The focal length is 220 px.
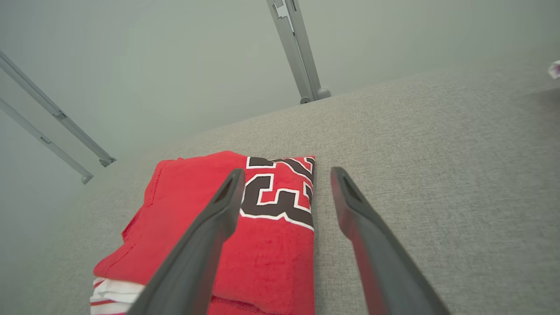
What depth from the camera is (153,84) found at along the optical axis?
0.754 m

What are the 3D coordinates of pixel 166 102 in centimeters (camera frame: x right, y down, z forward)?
(-41.4, -19.8, 79.6)

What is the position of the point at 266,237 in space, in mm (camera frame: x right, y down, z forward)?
(-9, 60, 158)

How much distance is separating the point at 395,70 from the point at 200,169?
624 mm

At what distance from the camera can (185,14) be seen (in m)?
0.595

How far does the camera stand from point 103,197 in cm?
40.5

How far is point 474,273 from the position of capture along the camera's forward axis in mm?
124

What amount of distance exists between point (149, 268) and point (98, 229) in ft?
0.696

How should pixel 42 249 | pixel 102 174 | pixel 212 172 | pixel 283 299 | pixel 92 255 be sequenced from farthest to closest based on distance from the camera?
pixel 102 174 → pixel 42 249 → pixel 92 255 → pixel 212 172 → pixel 283 299

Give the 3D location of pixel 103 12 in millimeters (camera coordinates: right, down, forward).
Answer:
(-520, -428, 615)

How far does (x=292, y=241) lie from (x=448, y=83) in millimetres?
289

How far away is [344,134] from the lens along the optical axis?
0.867 ft

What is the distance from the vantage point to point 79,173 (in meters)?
0.921

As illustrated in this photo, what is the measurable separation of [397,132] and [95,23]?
2.925 feet

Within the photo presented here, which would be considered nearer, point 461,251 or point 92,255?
point 461,251

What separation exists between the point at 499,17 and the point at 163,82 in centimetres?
97.6

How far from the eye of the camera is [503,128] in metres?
0.188

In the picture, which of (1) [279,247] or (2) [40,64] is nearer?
(1) [279,247]

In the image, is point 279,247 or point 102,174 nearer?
point 279,247

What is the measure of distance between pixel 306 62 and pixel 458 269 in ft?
2.035

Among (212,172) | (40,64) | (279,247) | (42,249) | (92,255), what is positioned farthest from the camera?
(40,64)

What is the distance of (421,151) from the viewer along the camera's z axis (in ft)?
0.663

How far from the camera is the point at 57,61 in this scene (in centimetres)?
73.7
